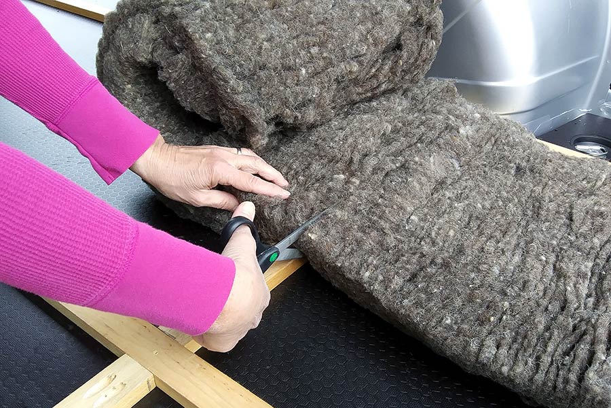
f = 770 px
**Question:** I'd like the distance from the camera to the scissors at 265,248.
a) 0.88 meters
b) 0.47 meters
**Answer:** a

